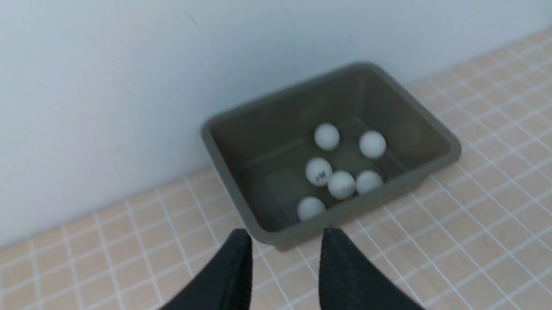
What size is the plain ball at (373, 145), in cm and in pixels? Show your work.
Real span: about 4.6 cm
Opposite edges: (362, 134), (382, 154)
Span in the image = sqrt((382 - 362)^2 + (154 - 134)^2) = 28 px
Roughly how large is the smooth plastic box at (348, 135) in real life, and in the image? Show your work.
Real span: about 30.9 cm
Opposite edges: (228, 192), (419, 103)
Span in the image = sqrt((419 - 228)^2 + (192 - 103)^2) = 211 px
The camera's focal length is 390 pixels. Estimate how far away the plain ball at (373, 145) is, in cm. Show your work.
Depth = focal length * real span / span in the image = 390 * 4.6 / 28 = 64.1 cm
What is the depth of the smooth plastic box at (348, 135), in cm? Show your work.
Depth = focal length * real span / span in the image = 390 * 30.9 / 211 = 57.1 cm
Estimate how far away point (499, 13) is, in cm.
69.9
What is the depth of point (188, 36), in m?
0.477
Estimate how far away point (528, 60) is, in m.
0.780
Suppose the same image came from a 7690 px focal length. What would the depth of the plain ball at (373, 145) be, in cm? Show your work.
Depth = focal length * real span / span in the image = 7690 * 4.6 / 28 = 1263.4 cm
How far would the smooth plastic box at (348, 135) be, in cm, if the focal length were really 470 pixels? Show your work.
Depth = focal length * real span / span in the image = 470 * 30.9 / 211 = 68.8 cm
